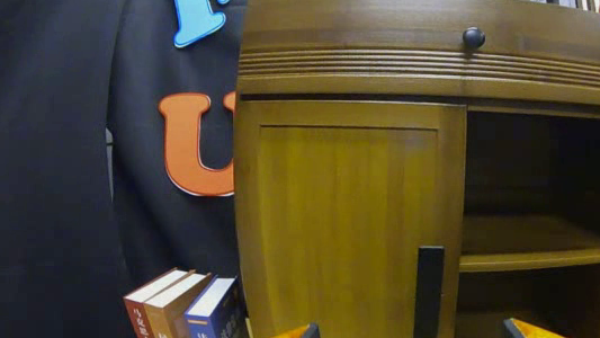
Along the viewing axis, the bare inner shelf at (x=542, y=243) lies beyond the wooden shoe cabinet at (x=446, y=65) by 5.4 centimeters.
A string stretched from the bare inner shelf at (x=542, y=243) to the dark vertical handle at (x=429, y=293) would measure 19.3 centimeters.
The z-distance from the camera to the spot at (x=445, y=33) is 34.7 centimeters.
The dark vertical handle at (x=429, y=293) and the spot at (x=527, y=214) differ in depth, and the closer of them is the dark vertical handle at (x=429, y=293).
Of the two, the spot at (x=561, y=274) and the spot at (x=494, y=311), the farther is the spot at (x=494, y=311).
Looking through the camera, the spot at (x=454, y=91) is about 34.6 centimeters away.
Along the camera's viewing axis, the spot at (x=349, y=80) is 37.5 centimeters out.
